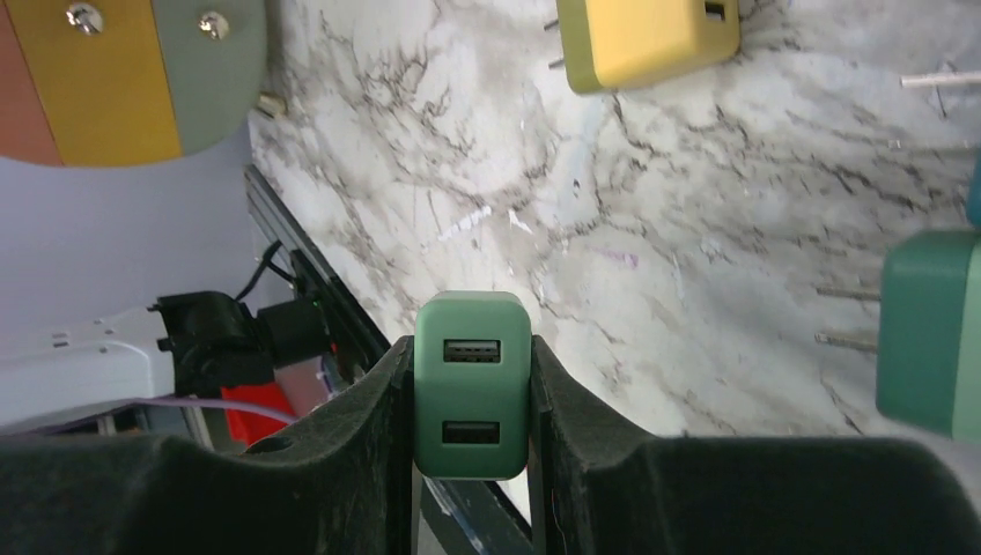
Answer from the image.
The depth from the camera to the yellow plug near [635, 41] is 13.7 cm.
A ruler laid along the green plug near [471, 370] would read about 4.1 cm.
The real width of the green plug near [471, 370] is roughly 2.5 cm.
